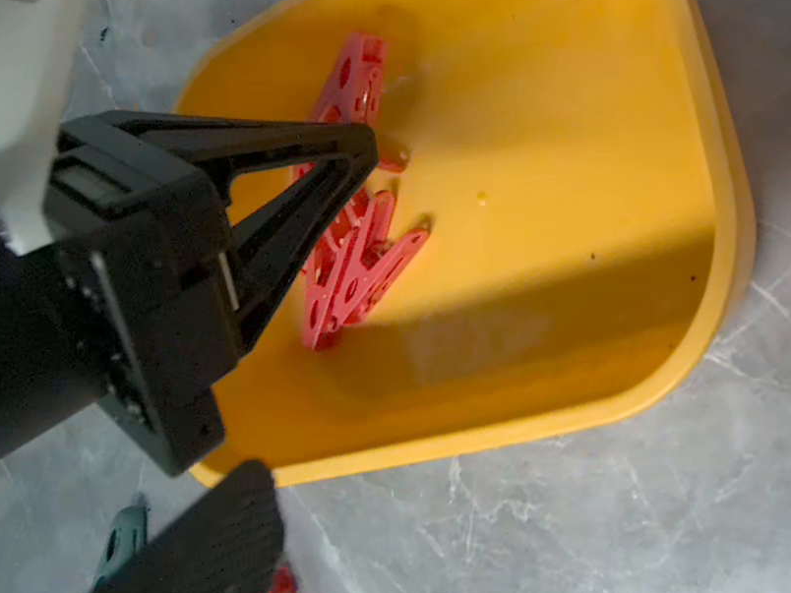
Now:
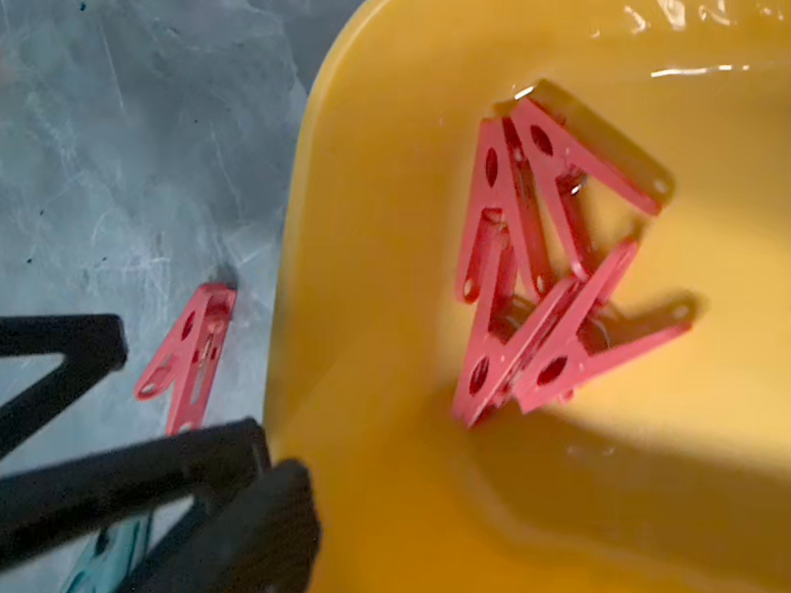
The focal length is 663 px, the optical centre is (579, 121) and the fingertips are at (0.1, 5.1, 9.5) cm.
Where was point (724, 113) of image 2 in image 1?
[428, 95]
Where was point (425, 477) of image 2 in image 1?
[290, 388]
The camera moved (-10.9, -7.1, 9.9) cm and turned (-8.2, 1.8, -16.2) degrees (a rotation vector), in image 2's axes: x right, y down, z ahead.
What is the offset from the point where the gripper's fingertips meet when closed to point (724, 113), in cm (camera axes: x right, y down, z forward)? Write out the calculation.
In image 1: (428, 95)
Lens distortion: small
Without the rotation = (428, 95) rotated by (8.2, -1.8, 16.2) degrees = (430, -46)
Parallax in x = 430 - 724 = -294 px
Pixels from centre = 430 - 579 = -149 px
Depth = (focal length × move right - pixels from centre × move ahead) / parallax = (663 × (-10.9) - (-149) × 9.9) / (-294) = (-7226.7 - (-1475.1)) / (-294) = -5751.6 / (-294) = 19.6 cm
Right of the camera = (x - centre x) × depth / focal length = (724 - 579) × 19.6 / 663 = 4.3 cm
Down from the camera = (y - centre y) × depth / focal length = (113 - 121) × 19.6 / 663 = -0.2 cm
Offset = (right, down, depth) - fingertips = (4.3, -0.2, 19.6) - (0.1, 5.1, 9.5) = (4.2, -5.3, 10.1) cm
Between the fingers? no
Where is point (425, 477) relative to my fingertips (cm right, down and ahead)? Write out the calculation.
In image 1: (290, 388)
Lens distortion: small
Without the rotation = (290, 388) rotated by (8.2, -1.8, 16.2) degrees = (227, 197)
Parallax in y = 197 - 477 = -280 px
Pixels from centre = 197 - 121 = 76 px
Depth = (focal length × move down - pixels from centre × move ahead) / parallax = (663 × (-7.1) - 76 × 9.9) / (-280) = (-4707.3 - 752.4) / (-280) = -5459.7 / (-280) = 19.5 cm
Right of the camera ≈ -4.6 cm
Down from the camera ≈ 9.8 cm
Offset = (right, down, depth) - fingertips = (-4.6, 9.8, 19.5) - (0.1, 5.1, 9.5) = (-4.7, 4.7, 10.0) cm
Between the fingers? no
